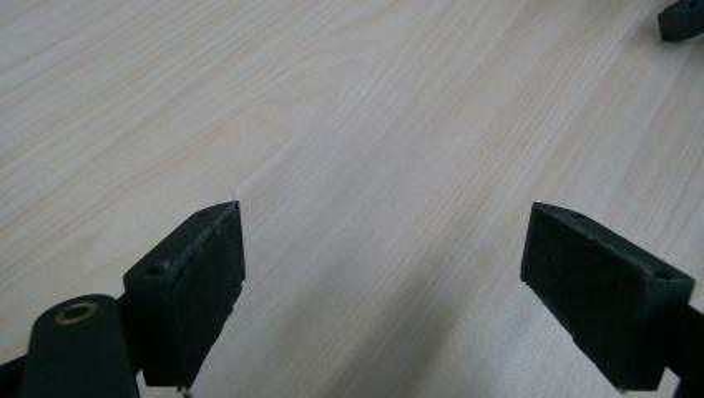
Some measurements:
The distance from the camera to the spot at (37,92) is 17.4 cm.
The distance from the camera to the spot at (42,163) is 15.7 cm.
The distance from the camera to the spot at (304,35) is 19.0 cm.
